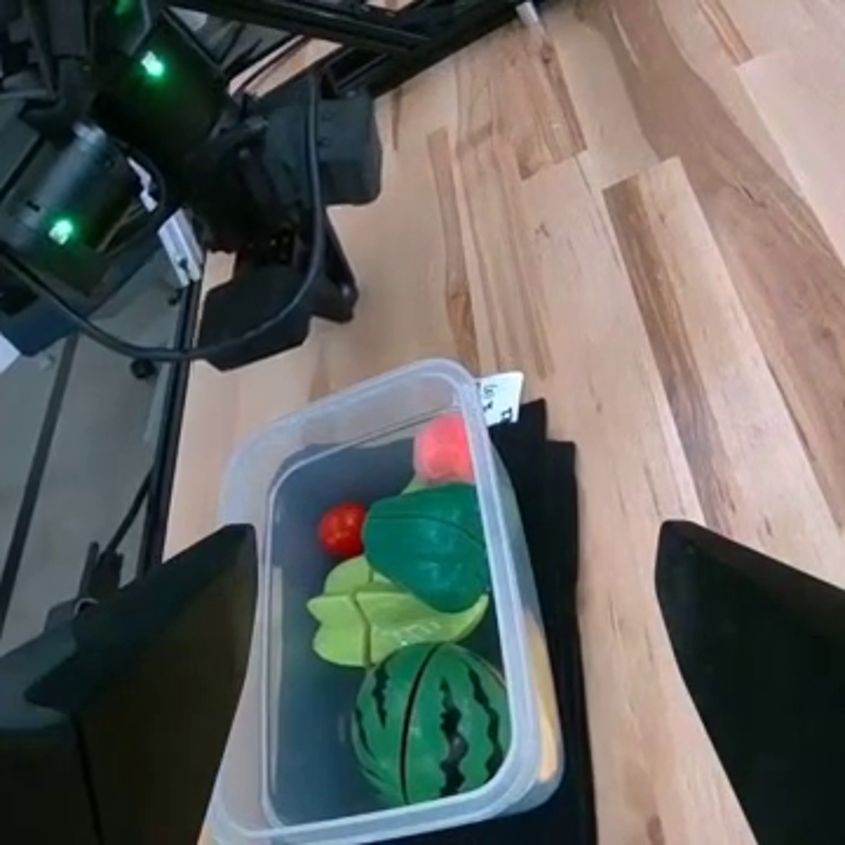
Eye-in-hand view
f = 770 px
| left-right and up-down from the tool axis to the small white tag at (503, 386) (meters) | 0.043 right, 0.064 down |
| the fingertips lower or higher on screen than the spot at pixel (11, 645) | higher |
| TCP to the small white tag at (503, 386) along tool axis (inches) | 11.0 |
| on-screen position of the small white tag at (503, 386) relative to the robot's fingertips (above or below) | above |
